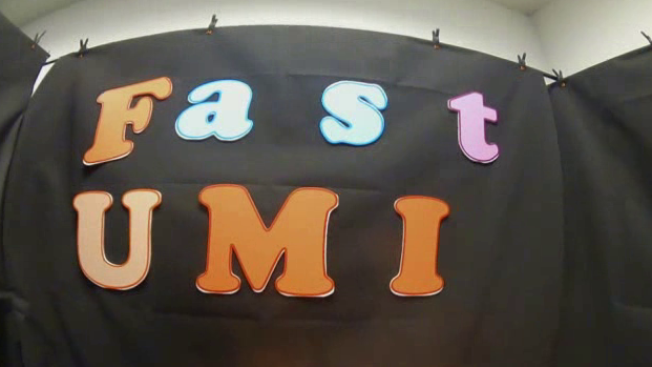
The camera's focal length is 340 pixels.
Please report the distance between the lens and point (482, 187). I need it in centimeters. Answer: 101.2 centimeters
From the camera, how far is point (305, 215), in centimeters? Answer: 92.1 centimeters
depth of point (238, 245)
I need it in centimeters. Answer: 88.0 centimeters
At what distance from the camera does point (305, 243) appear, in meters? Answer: 0.899 meters
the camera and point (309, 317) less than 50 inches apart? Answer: yes
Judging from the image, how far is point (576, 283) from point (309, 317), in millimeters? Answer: 933 millimeters
